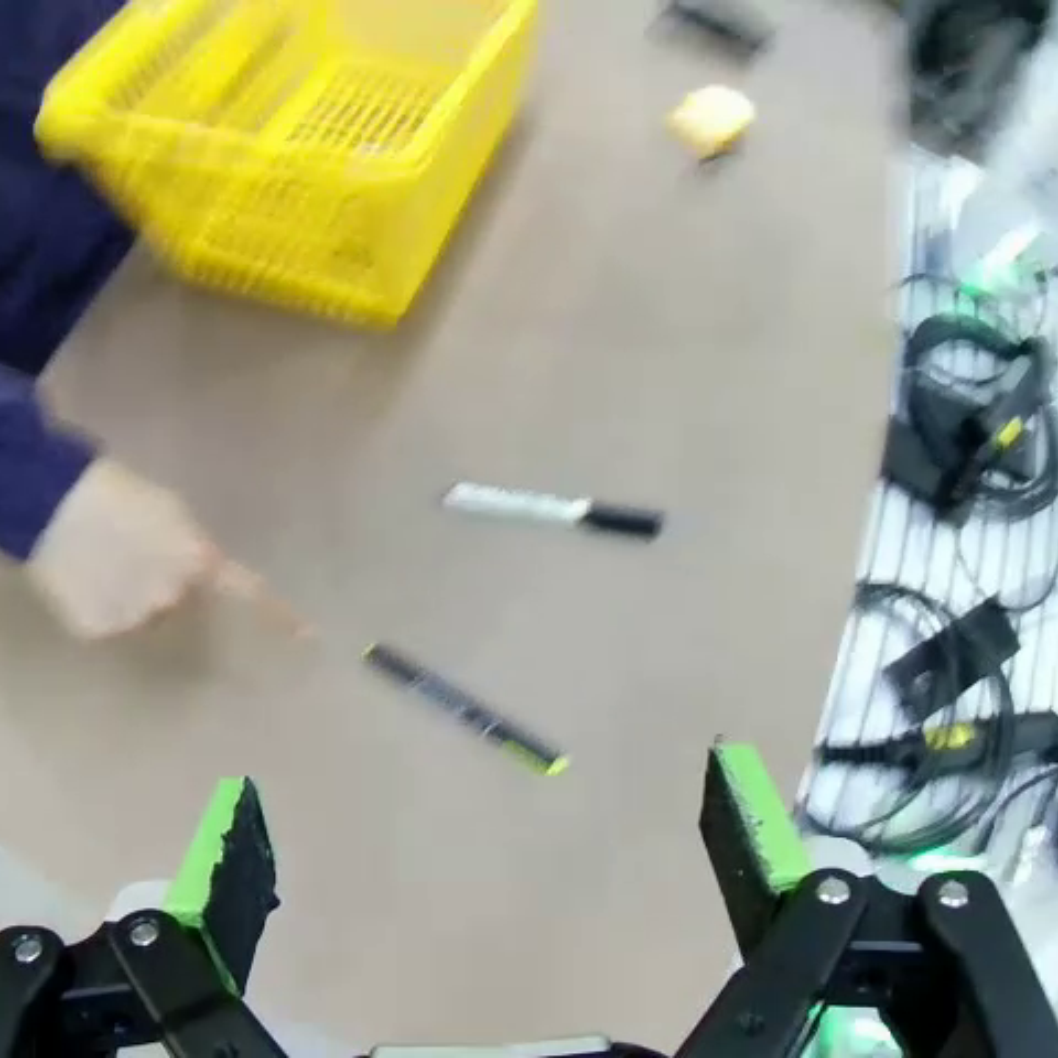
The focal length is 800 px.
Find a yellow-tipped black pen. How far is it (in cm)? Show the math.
Location: (384, 660)
Endpoints: (368, 649), (562, 771)
Size in pixels = √((562 - 368)² + (771 - 649)²) = 229 px
Real size ≈ 13.6 cm
Distance = focal length × real size / size in pixels = 800 × 13.6 / 229 = 47.5 cm
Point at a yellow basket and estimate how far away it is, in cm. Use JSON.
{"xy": [296, 148], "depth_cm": 37.0}
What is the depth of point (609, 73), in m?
0.661
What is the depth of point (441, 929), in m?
0.420
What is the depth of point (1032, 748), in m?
0.529
